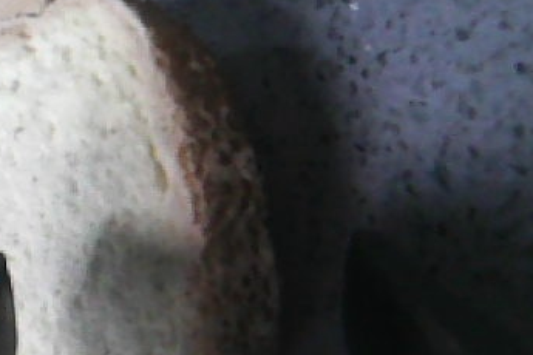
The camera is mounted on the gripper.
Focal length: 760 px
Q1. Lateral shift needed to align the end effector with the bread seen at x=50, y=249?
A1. 25 millimeters to the left

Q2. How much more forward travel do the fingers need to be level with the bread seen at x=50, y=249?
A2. roughly 21 millimeters

